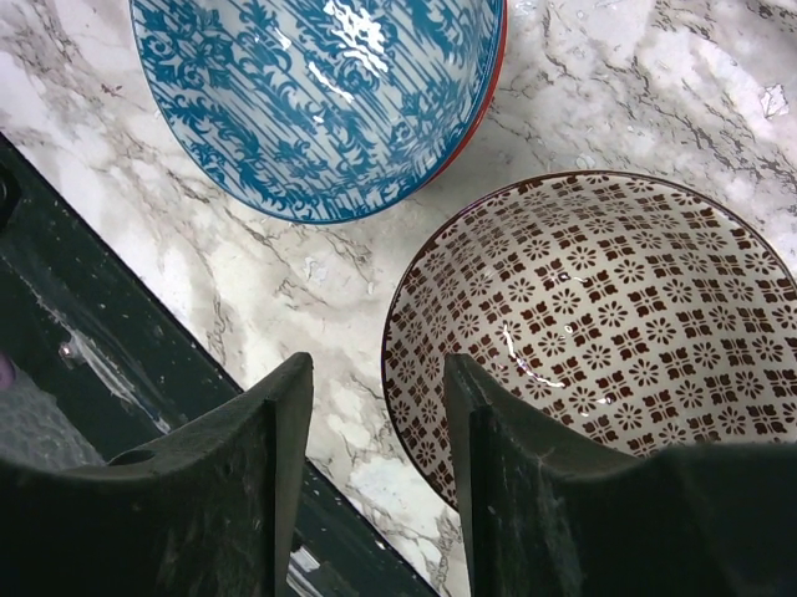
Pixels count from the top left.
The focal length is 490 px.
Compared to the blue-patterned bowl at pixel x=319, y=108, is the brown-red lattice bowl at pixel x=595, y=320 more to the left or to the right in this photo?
Right.
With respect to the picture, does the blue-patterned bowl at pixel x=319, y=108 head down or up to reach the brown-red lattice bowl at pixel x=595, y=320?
Down.
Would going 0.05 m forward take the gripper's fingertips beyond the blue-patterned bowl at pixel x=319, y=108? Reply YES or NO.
NO.
